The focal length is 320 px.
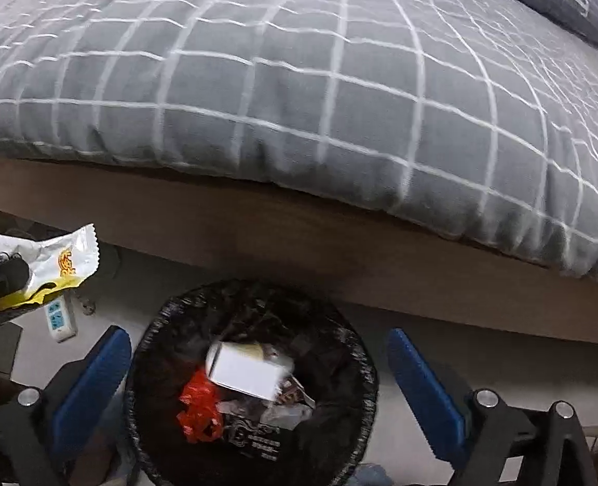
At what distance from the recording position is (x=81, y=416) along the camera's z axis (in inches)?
2.60

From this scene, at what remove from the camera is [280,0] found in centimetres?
20.1

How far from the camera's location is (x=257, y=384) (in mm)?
443

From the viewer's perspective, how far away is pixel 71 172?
238mm

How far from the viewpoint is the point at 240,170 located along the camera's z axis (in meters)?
0.18

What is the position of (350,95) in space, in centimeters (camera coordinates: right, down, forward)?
(2.9, -7.7, 15.5)

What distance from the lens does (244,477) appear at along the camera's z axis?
328 mm

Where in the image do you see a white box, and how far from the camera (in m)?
[246,368], 0.439 m

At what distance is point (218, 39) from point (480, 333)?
2.404 ft

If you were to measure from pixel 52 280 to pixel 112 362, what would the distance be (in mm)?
85

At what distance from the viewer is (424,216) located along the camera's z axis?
0.580 feet

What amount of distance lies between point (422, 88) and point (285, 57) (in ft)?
0.26

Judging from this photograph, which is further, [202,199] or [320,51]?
[202,199]

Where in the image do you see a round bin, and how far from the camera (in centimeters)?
[357, 402], 32.7 centimeters

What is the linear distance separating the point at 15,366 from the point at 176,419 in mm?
480

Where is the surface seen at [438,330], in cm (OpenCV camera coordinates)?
(30.5, 18.5, 62.6)

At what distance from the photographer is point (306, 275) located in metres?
0.33

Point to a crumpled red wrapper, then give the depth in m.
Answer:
(199,410), 0.423 m

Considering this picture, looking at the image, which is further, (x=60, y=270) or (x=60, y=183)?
(x=60, y=183)

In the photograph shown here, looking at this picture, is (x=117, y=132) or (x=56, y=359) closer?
(x=117, y=132)
